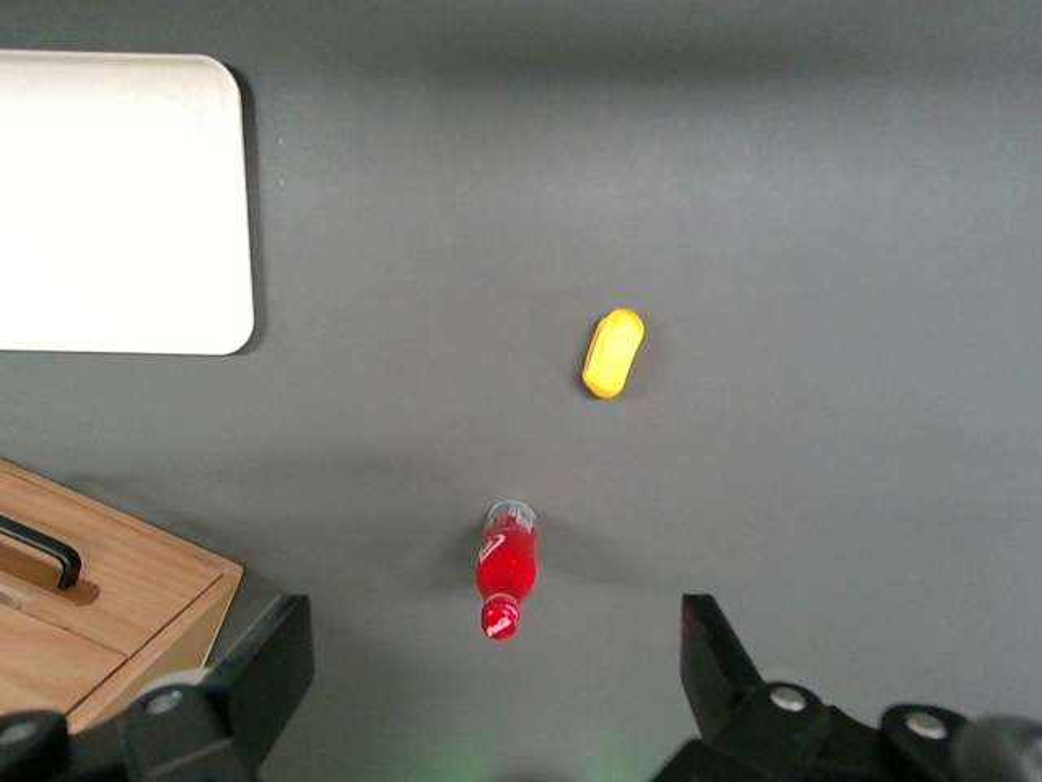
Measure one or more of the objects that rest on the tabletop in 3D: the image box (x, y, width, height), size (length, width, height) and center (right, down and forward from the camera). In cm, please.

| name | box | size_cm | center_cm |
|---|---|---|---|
| red bottle | [475, 502, 62, 138] | [4.9, 3.6, 19.3] | [-1.1, 14.4, 54.9] |

